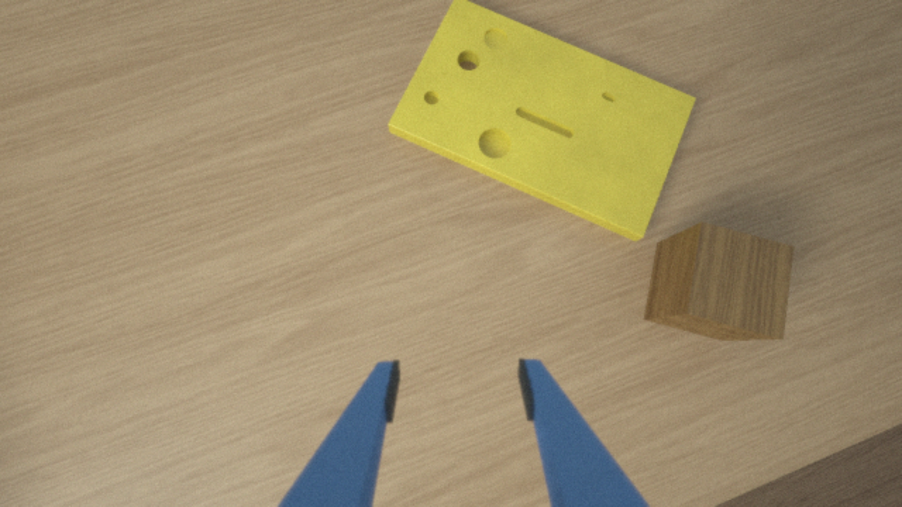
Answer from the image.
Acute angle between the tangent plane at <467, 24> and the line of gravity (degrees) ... 90 degrees
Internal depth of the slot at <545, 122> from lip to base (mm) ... 5 millimetres
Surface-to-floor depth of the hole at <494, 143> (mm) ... 9 millimetres
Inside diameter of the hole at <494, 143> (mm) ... 23 millimetres
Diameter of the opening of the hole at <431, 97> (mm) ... 11 millimetres
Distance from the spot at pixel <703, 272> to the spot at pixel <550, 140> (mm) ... 131 millimetres
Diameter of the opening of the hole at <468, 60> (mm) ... 16 millimetres
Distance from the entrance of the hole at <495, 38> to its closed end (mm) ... 4 millimetres
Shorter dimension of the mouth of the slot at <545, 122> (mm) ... 8 millimetres
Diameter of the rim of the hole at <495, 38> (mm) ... 17 millimetres
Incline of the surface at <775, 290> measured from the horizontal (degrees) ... 0 degrees
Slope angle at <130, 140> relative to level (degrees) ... 0 degrees
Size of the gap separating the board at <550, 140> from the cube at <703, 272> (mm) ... 14 millimetres
